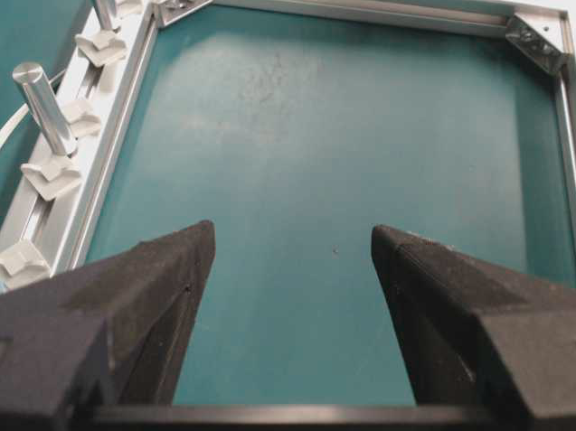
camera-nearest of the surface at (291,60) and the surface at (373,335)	The surface at (373,335).
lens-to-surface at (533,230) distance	30.2cm.
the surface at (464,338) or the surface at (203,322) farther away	The surface at (203,322).
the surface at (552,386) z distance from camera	7.6cm.
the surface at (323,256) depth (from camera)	28.9cm.
